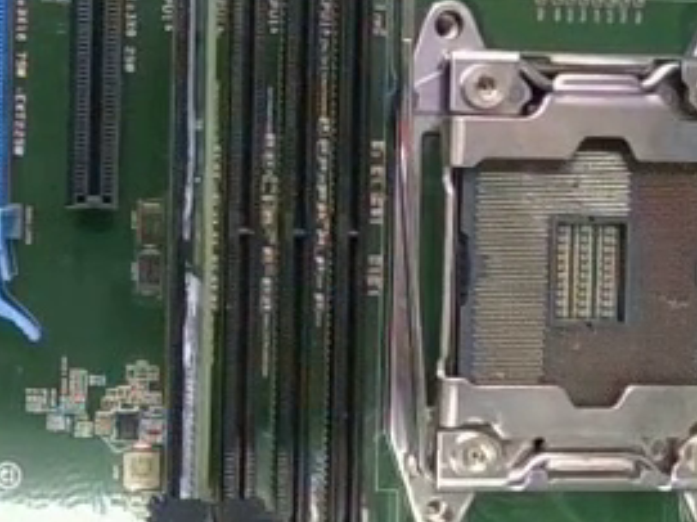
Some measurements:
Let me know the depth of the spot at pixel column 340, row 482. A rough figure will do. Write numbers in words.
Twenty centimetres
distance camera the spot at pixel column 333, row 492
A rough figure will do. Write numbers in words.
Twenty centimetres
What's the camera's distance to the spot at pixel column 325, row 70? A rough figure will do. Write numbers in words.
Nineteen centimetres
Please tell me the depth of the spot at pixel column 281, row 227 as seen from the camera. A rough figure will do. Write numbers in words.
Nineteen centimetres
